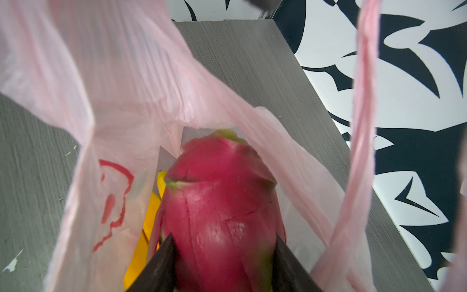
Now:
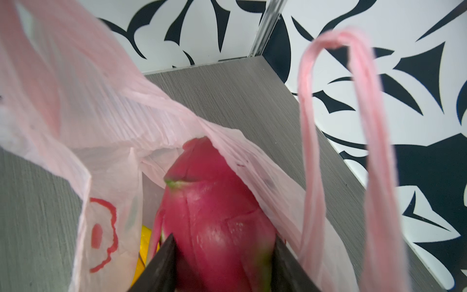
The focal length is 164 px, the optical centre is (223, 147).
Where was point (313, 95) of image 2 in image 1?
[323, 70]
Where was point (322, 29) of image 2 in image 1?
out of view
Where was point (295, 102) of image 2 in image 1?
[304, 77]
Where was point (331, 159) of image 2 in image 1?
[333, 139]
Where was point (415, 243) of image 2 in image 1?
[402, 226]
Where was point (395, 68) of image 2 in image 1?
[421, 42]
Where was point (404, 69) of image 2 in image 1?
[430, 44]
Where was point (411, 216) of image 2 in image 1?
[404, 201]
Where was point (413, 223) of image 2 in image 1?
[404, 207]
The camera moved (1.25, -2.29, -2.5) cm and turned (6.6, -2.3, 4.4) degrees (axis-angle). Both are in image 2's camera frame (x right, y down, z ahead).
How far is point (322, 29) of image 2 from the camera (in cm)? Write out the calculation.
Same point in image 1: out of view, so can't triangulate
Depth ≈ 41.4 cm
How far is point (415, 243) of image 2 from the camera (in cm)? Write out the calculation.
Same point in image 1: (402, 226)
Lens distortion: small, but non-square pixels can throw off triangulation
Depth ≈ 38.5 cm
